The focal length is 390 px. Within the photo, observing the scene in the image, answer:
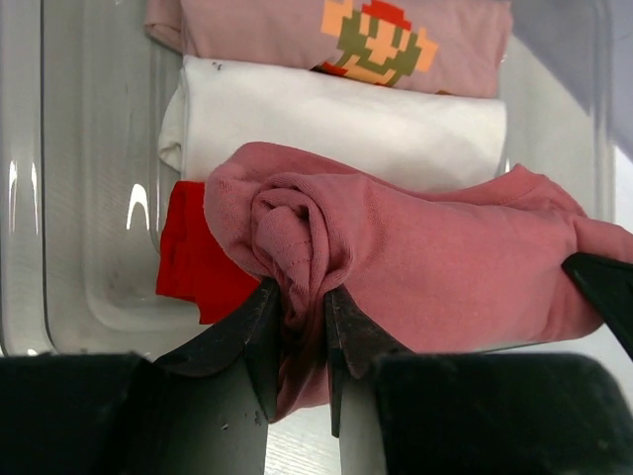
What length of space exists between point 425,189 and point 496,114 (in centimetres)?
9.1

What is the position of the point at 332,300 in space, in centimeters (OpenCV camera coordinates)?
(0.4, 1.7, 11.5)

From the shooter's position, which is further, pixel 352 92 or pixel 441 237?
pixel 352 92

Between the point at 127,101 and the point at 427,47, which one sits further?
the point at 427,47

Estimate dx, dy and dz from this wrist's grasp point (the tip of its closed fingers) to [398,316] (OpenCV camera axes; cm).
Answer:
(4.0, 1.6, 1.9)

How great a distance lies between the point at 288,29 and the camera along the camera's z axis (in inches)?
9.89

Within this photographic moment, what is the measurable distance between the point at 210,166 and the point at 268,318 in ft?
0.547

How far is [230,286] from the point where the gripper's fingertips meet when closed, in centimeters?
10.8

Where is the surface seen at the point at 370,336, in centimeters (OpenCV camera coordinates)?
(1.2, 2.1, 8.8)

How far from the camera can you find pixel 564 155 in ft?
1.420

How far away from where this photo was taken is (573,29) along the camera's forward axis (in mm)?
377

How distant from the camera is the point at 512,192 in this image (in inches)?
9.76

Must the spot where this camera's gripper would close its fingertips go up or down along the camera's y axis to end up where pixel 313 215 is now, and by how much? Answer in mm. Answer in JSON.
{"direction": "up", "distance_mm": 26}

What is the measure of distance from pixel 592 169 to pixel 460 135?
25.2 centimetres

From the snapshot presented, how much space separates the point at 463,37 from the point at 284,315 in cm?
30.2

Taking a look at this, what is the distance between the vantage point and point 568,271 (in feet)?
0.782

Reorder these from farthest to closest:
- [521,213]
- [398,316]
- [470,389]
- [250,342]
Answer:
[521,213] → [398,316] → [250,342] → [470,389]

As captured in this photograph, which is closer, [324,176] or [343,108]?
[324,176]

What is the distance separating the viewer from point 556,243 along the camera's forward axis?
0.747ft

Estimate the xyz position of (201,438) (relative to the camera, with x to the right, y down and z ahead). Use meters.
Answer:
(-0.013, 0.021, 0.041)

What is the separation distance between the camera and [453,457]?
29 millimetres

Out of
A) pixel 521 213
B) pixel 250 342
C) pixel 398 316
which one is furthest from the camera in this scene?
pixel 521 213

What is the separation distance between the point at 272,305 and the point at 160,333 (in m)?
0.189

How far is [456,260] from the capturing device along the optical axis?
0.180 metres

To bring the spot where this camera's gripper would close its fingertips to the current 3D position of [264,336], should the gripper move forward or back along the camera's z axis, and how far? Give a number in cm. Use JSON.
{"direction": "back", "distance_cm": 6.1}

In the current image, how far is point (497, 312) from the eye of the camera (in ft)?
0.671

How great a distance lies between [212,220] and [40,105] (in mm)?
186
